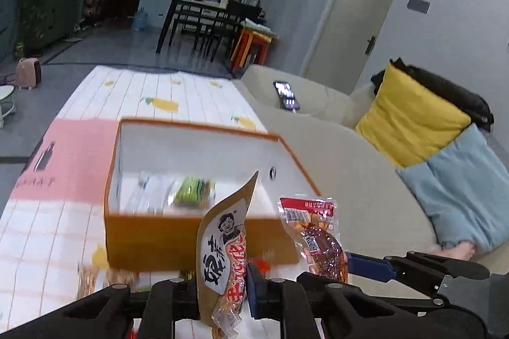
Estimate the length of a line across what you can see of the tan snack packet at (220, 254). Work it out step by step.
Real size ~ 2.7 cm
Edges: (196, 252), (246, 257)
Apparent size = sqrt((246 - 196)**2 + (257 - 252)**2) = 50 px
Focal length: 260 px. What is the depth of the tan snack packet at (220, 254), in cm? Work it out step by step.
Depth = focal length * real size / apparent size = 260 * 2.7 / 50 = 14.0 cm
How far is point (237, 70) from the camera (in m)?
2.64
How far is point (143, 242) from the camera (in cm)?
28.0
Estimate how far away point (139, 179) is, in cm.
43.4
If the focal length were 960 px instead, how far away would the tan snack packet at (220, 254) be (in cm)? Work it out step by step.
Depth = focal length * real size / apparent size = 960 * 2.7 / 50 = 51.8 cm
